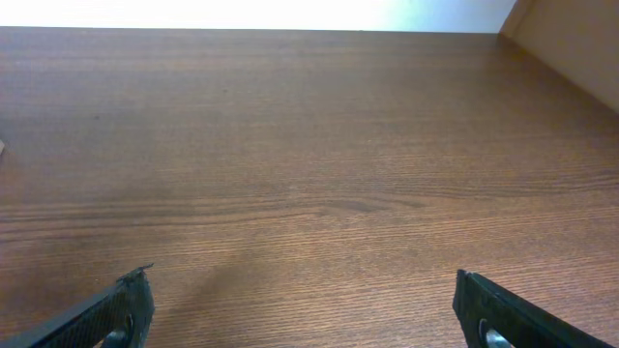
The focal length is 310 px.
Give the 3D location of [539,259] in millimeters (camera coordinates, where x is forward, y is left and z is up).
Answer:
(269, -202, -75)

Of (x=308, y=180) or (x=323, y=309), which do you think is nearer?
(x=323, y=309)

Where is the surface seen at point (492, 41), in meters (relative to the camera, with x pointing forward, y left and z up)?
(0.622, -0.372, 0.264)

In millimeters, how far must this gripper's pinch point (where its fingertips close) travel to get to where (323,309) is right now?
144

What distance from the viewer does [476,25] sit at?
2.088 feet

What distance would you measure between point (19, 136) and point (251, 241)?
276 millimetres

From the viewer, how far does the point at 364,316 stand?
0.223 m

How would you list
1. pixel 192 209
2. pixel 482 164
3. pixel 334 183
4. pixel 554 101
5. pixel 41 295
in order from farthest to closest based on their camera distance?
pixel 554 101, pixel 482 164, pixel 334 183, pixel 192 209, pixel 41 295

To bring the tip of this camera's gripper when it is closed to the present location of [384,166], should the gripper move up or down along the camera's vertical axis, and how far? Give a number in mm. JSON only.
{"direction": "up", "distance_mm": 41}

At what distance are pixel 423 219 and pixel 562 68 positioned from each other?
0.476m

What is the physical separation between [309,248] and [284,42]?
0.400m

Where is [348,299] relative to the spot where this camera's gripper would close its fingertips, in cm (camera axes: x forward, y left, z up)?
(13.6, -3.1, -5.8)

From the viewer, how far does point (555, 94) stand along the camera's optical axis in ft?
1.589

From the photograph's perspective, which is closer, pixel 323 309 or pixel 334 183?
pixel 323 309

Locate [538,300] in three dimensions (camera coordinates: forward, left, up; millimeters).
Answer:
(242, -181, -99)

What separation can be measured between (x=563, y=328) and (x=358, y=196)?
0.787ft

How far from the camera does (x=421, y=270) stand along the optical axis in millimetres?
253

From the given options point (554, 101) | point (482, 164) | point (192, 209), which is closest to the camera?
point (192, 209)

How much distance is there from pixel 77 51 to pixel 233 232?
1.339 ft

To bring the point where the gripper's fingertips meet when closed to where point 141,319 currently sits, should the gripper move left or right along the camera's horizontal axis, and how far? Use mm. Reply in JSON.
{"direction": "left", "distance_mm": 46}

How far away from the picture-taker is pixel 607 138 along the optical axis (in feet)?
1.342

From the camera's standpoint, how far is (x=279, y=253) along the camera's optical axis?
0.252 m

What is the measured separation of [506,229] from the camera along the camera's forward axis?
0.949 ft

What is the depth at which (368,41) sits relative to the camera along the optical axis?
567mm

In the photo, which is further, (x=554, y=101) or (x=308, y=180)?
(x=554, y=101)

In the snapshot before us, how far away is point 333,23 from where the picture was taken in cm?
58.5

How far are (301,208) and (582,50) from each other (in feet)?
1.829
